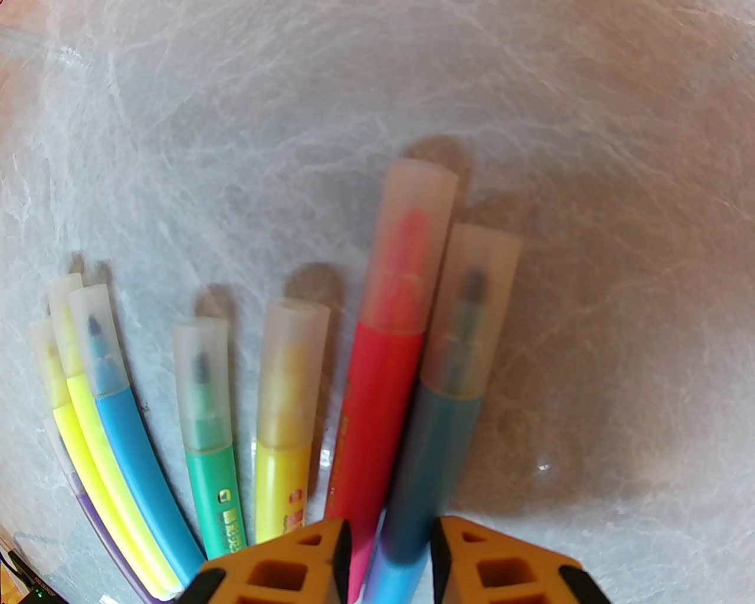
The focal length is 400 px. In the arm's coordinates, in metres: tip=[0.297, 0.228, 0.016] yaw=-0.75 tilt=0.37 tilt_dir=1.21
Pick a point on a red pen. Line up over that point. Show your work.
Red pen: at (377, 412)
Going straight down, the gripper lands at: (391, 522)
Offset right in the image ~ -0.002 m
Offset up in the image ~ 0.031 m
Image right, in the arm's axes = (cos(yaw), sin(yaw)) = (cos(-0.75), sin(-0.75)) = (0.732, -0.682)
Image up, in the arm's axes = (-sin(yaw), cos(yaw)) = (0.682, 0.732)
Move = offset right * image right + offset up * image up = -0.002 * (0.732, -0.682) + 0.031 * (0.682, 0.732) = (0.020, 0.024) m
Target = tip + move = (0.297, 0.228) + (0.020, 0.024) = (0.317, 0.252) m
Length of the move = sqrt(0.020**2 + 0.024**2) = 0.031 m
Lined up to begin with (within 0.02 m)? 0.031 >= 0.02, so no
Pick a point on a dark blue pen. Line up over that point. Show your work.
Dark blue pen: at (443, 437)
Going straight down, the gripper lands at: (391, 522)
Offset right in the image ~ 0.012 m
Offset up in the image ~ 0.026 m
Image right, in the arm's axes = (cos(yaw), sin(yaw)) = (cos(-0.75), sin(-0.75)) = (0.732, -0.682)
Image up, in the arm's axes = (-sin(yaw), cos(yaw)) = (0.682, 0.732)
Move = offset right * image right + offset up * image up = 0.012 * (0.732, -0.682) + 0.026 * (0.682, 0.732) = (0.027, 0.011) m
Target = tip + move = (0.297, 0.228) + (0.027, 0.011) = (0.324, 0.239) m
Length of the move = sqrt(0.027**2 + 0.011**2) = 0.029 m
Lined up to begin with (within 0.02 m)? 0.029 >= 0.02, so no
